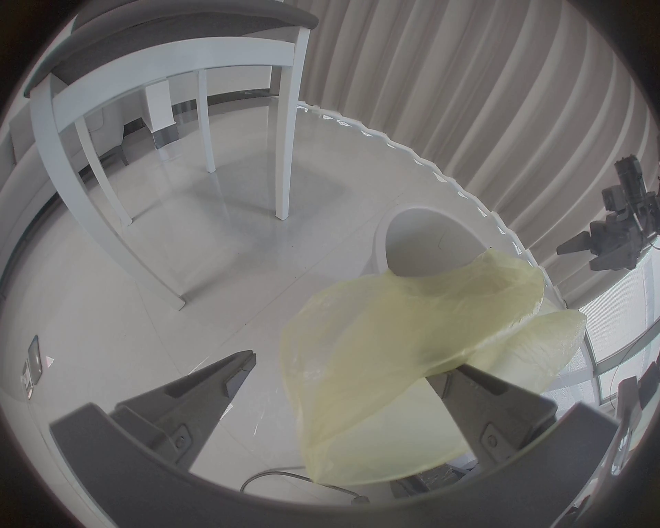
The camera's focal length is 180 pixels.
### Pixel column 321, row 190 and pixel column 274, row 308: which one is nearer to the camera? Reply in plain English.
Pixel column 274, row 308, I think.

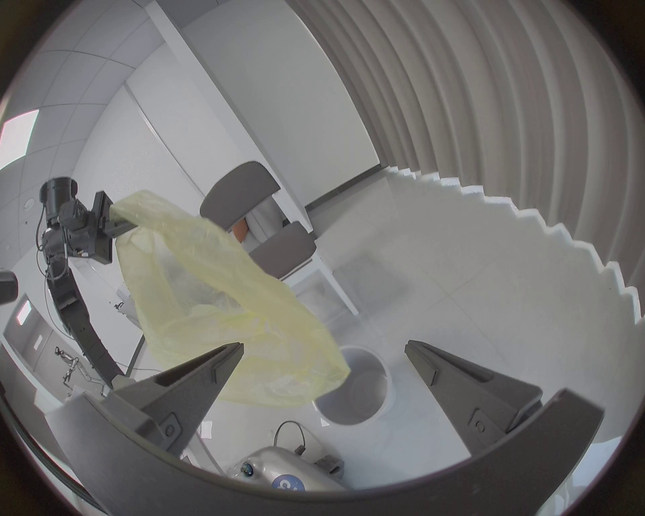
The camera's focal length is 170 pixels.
### Pixel column 335, row 400 and pixel column 416, row 181: which one is nearer to the camera? Reply in plain English.
Pixel column 335, row 400, I think.

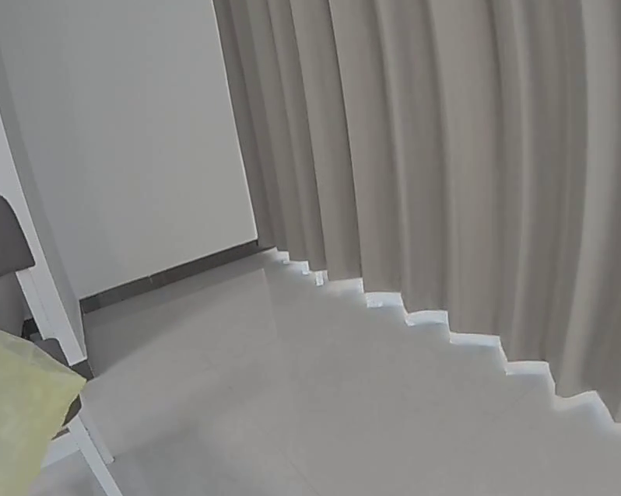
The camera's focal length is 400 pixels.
### Pixel column 256, row 184 and pixel column 488, row 204: which one is nearer to the camera? Reply in plain English.
Pixel column 488, row 204, I think.

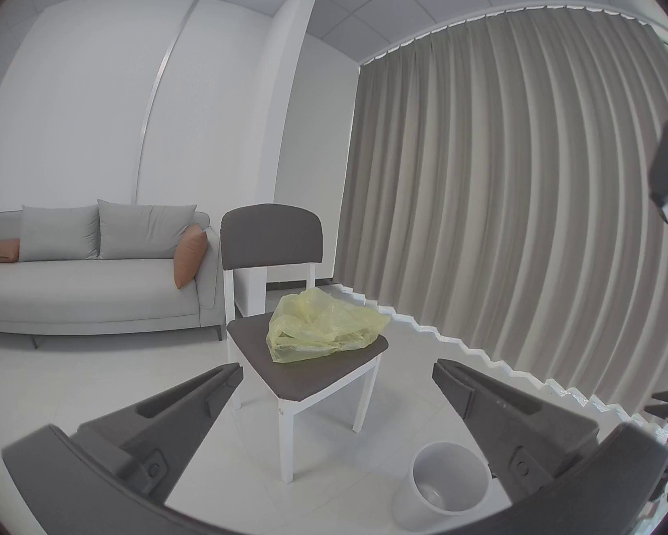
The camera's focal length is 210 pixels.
### Pixel column 512, row 275 and pixel column 362, row 162: which one is nearer to the camera? Reply in plain English.
Pixel column 512, row 275, I think.

